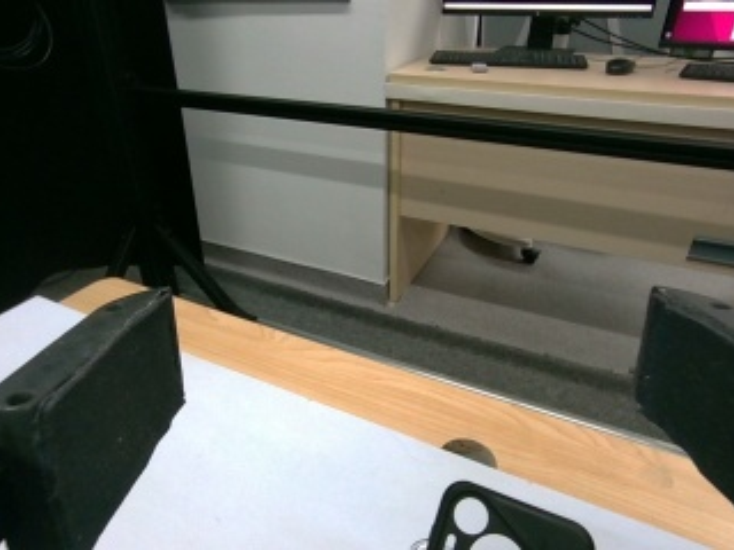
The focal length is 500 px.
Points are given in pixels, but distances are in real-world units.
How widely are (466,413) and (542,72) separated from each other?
1.158 metres

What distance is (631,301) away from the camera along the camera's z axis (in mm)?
1728

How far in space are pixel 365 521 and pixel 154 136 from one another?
138.4 cm

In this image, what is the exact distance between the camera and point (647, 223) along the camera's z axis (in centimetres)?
125.0

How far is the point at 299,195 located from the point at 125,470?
162.4cm

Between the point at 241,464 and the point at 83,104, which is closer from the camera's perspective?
the point at 241,464

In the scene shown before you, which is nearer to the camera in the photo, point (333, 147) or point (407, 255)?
point (333, 147)

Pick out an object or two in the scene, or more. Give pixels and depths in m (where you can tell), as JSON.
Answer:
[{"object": "desk", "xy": [613, 127]}, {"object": "case", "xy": [503, 521], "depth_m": 0.250}]

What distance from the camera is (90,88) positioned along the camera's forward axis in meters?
1.394

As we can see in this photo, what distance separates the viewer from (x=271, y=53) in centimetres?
144.5

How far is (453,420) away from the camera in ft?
1.529

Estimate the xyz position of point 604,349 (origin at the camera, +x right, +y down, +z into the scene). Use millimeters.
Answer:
(718, 226, 1506)

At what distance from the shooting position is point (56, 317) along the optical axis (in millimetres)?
576

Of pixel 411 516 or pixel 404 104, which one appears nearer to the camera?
pixel 411 516

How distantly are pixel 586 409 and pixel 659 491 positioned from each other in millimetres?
995

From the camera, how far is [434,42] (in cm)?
160.8

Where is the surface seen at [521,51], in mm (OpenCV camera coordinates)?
(481, -695, 1545)

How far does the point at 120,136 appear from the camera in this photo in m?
1.410
